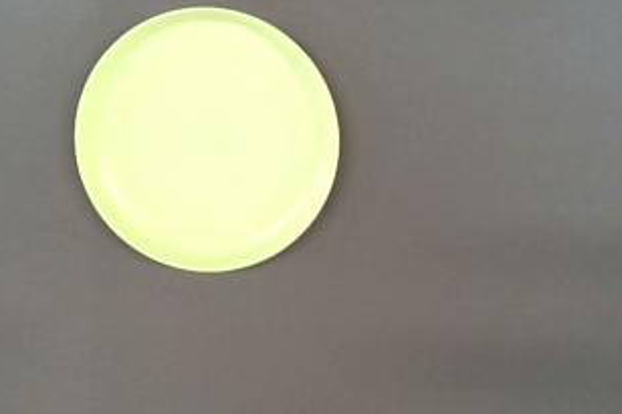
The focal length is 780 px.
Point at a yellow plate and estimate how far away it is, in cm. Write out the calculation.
Pixel: (209, 138)
Opposite edges: (75, 139), (340, 139)
Size in pixels = 340 − 75 = 265 px
Real size ≈ 18.6 cm
Depth = focal length × real size / size in pixels = 780 × 18.6 / 265 = 54.7 cm
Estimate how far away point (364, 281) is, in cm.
59.0
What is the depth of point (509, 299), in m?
0.594
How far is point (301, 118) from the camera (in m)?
0.554
